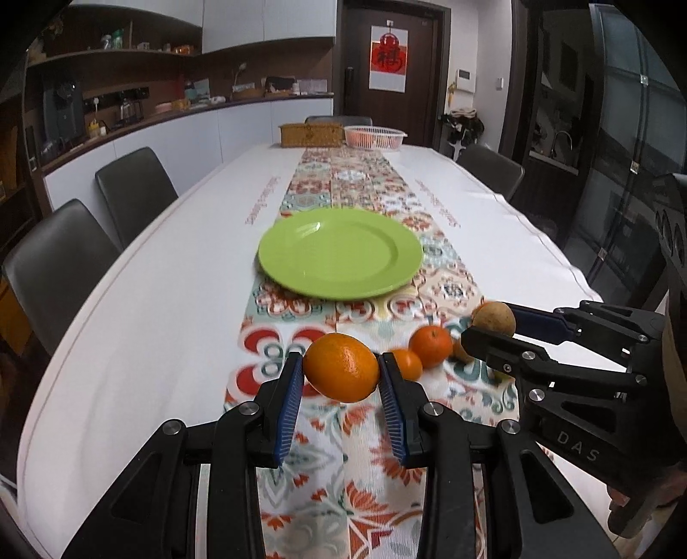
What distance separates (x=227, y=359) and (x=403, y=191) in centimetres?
51.6

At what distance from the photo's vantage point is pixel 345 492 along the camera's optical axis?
0.147 m

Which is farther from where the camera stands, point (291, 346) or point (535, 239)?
point (535, 239)

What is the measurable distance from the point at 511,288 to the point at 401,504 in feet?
1.024

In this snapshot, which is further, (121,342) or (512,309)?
(121,342)

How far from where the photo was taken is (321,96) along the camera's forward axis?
62.15 inches

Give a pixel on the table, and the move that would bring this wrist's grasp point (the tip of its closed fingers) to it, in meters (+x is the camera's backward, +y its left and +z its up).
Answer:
[129,335], offset (-0.108, 0.252, -0.017)

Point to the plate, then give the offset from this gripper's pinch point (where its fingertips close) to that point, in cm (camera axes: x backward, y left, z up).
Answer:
[339, 253], offset (-22.4, 0.1, 8.6)

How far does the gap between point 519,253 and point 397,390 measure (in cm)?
45.0

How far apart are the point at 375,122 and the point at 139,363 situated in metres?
2.512

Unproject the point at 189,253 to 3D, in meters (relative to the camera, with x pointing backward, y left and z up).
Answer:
(-0.365, 0.238, 0.061)

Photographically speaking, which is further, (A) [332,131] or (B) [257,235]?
(A) [332,131]

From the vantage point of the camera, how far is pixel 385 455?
0.554 ft

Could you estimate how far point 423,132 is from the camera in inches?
82.54

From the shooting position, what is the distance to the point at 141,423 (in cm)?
16.6

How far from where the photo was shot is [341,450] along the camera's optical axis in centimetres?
17.2

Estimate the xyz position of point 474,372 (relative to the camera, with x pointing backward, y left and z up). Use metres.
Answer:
(-0.222, -0.129, -0.077)

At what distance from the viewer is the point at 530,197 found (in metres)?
1.699

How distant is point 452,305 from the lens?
0.291 metres
